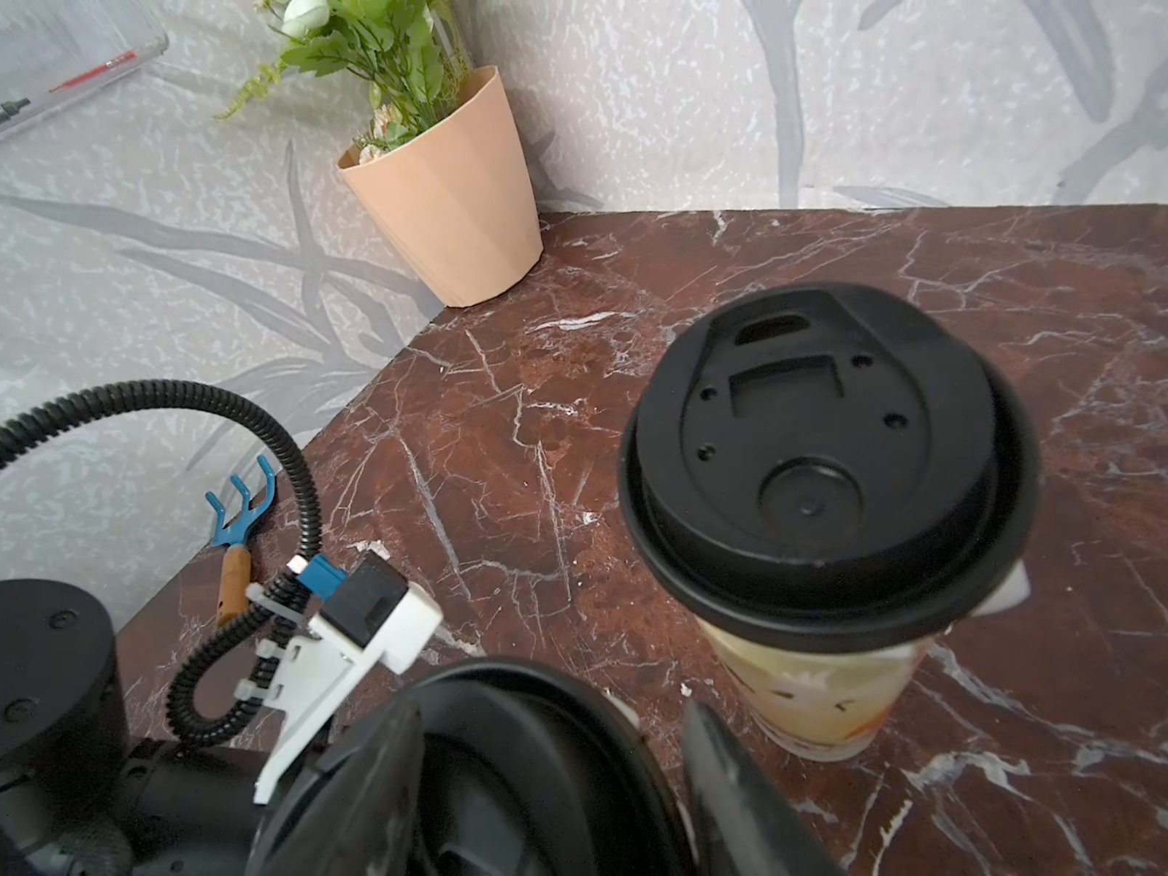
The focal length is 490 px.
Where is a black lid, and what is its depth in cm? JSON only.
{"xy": [830, 460], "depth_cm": 10.3}
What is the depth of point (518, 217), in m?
0.57
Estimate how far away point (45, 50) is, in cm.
40.3
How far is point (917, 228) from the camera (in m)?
0.40
